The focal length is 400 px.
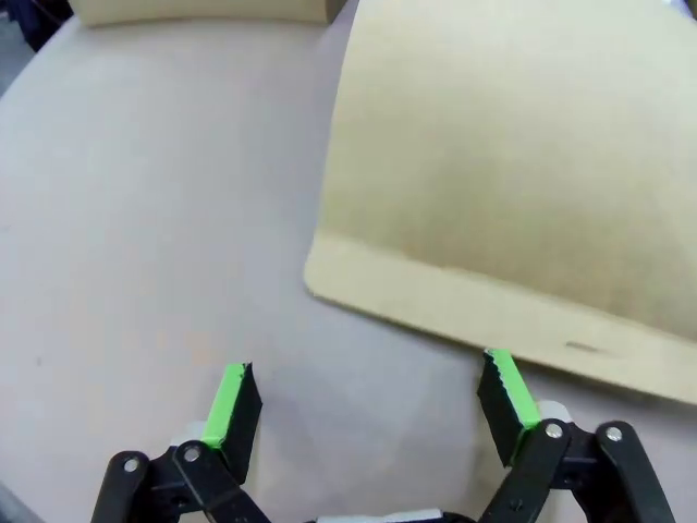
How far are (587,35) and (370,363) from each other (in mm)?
147

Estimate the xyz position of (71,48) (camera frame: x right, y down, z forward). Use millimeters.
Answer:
(-237, -187, 239)

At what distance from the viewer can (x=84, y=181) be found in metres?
0.187

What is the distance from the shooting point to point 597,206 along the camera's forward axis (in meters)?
0.119

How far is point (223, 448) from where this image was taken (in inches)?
3.74

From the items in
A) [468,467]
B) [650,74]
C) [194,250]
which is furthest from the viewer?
[194,250]

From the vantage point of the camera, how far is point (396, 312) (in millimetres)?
151

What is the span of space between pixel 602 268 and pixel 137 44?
316mm

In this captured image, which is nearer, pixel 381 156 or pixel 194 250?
pixel 381 156

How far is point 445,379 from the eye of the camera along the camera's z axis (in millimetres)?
148

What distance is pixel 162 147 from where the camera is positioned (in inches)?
7.54

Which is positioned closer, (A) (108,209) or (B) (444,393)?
(B) (444,393)

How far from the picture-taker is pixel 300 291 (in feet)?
0.531

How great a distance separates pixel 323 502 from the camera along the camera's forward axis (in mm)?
132

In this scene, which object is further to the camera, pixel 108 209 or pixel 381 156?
pixel 108 209

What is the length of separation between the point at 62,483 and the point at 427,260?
0.647 feet

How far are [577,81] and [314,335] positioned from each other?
13.7 cm

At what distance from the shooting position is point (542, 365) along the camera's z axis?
143mm

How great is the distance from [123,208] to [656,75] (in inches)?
9.51

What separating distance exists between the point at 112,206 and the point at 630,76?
0.778ft

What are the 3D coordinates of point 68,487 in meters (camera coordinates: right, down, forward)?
(-0.131, 0.103, 0.130)

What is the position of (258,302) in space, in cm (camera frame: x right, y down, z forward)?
(-3.7, 1.5, 16.1)

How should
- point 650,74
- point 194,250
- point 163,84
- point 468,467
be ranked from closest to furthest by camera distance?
1. point 650,74
2. point 468,467
3. point 194,250
4. point 163,84
